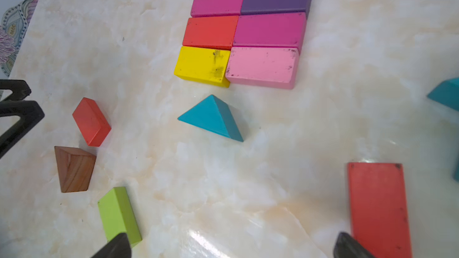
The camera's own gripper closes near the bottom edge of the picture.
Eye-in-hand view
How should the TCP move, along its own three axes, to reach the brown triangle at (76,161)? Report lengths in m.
0.187m left; 0.058m down; 0.145m forward

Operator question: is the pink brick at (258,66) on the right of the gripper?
yes

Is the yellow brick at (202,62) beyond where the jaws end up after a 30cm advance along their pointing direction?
no

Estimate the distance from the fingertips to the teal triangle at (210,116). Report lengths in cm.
approx. 10.2cm

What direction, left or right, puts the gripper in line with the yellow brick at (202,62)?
left

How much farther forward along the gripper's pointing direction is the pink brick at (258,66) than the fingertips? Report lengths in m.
approx. 0.122m

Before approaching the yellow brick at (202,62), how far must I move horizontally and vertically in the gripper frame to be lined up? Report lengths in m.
0.031m left; 0.049m up

